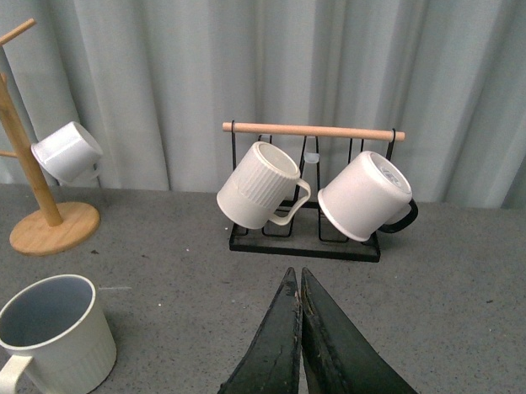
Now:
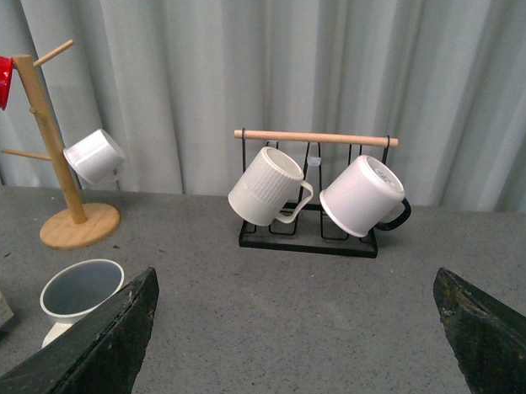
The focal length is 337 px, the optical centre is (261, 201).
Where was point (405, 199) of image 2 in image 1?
[412, 200]
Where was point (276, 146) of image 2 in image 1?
[270, 140]
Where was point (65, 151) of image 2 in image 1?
[33, 146]
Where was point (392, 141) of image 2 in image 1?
[398, 135]
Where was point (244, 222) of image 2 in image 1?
[234, 224]
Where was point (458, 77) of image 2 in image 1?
[470, 63]
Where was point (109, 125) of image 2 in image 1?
[85, 117]
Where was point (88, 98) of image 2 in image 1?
[60, 87]
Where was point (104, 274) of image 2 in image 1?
[73, 292]
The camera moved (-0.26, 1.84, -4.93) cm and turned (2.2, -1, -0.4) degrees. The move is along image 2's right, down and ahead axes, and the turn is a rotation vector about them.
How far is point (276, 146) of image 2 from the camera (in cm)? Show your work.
Match in image 1: (270, 140)
Lens distortion: small
Corrected for the turn = (270, 140) rotated by (-2.2, 1, 0.4) degrees = (276, 153)
Shift in y = 153 − 146 = 7 px, too small to triangulate
Estimated depth ≈ 54.9 cm
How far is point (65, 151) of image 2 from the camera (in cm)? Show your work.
Match in image 1: (33, 146)
Lens distortion: small
Corrected for the turn = (33, 146) rotated by (-2.2, 1, 0.4) degrees = (43, 158)
Shift in x = 43 − 65 = -22 px
Pixels from centre = 43 − 261 = -218 px
Depth = (focal length × move right − pixels from centre × move ahead) / shift = (337 × (-0.26) − (-218) × (-4.93)) / (-22) = (-87.62 − 1074.74) / (-22) = -1162.36 / (-22) = 52.8 cm
